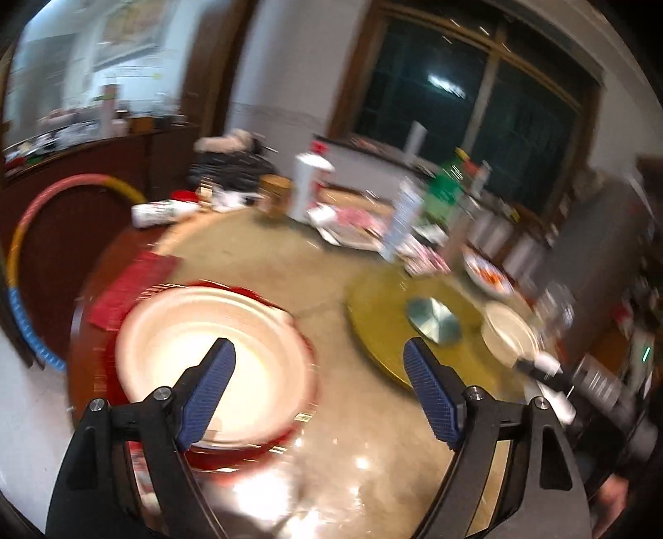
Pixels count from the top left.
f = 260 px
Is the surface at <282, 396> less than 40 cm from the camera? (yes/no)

yes

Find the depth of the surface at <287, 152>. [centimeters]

Somewhere near 170.9 cm.

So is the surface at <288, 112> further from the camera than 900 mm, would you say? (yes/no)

yes

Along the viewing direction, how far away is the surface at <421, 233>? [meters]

Its depth is about 0.739 m.

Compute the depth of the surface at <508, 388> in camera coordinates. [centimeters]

The surface at <508, 388> sits about 34.6 cm away.

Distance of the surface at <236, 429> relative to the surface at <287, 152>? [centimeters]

Around 184.6 cm, point to point.

